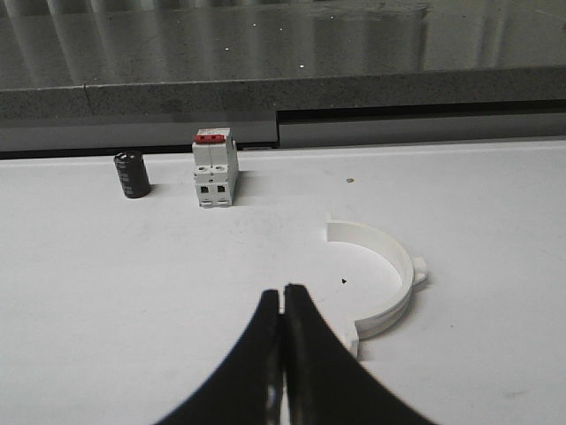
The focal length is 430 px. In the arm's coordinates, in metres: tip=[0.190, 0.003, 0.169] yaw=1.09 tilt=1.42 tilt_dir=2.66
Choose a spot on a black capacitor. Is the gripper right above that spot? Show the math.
Black capacitor: at (130, 166)
Going straight down, the gripper lands: below the picture
Gap right in the picture ≈ -0.168 m
Gap up in the picture ≈ 0.342 m
Picture right, in the arm's axes = (cos(yaw), sin(yaw)) = (cos(1.09), sin(1.09)) = (0.462, 0.887)
Picture up, in the arm's axes = (-sin(yaw), cos(yaw)) = (-0.887, 0.462)
Move = gap right * picture right + gap up * picture up = -0.168 * (0.462, 0.887) + 0.342 * (-0.887, 0.462) = (-0.381, 0.009) m
Goal = tip + move = (0.190, 0.003) + (-0.381, 0.009) = (-0.191, 0.012) m
Distance to move = sqrt((-0.381)^2 + 0.009^2) = 0.381 m
Lined up (within 0.02 m)? 0.381 >= 0.02, so no
